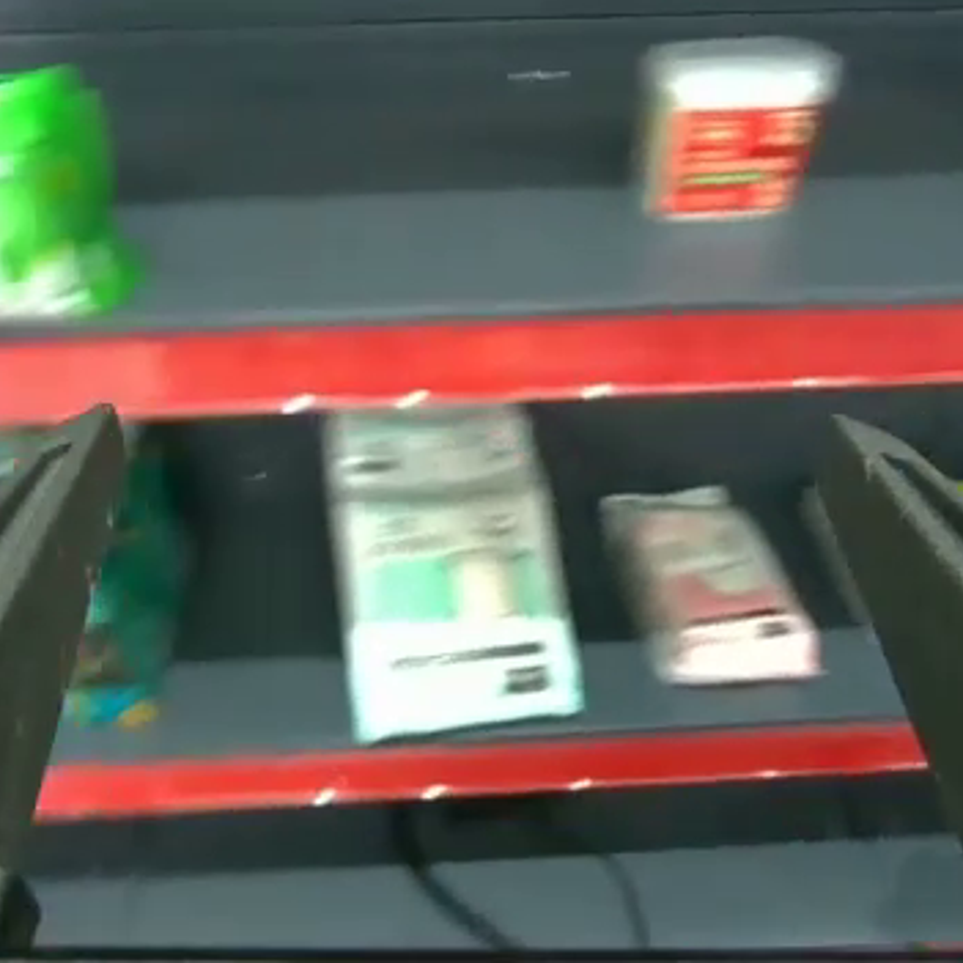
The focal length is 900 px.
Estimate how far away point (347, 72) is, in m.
0.66
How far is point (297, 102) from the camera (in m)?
0.65
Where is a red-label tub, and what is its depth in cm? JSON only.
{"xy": [733, 127], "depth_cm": 45.8}
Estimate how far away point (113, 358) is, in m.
0.43
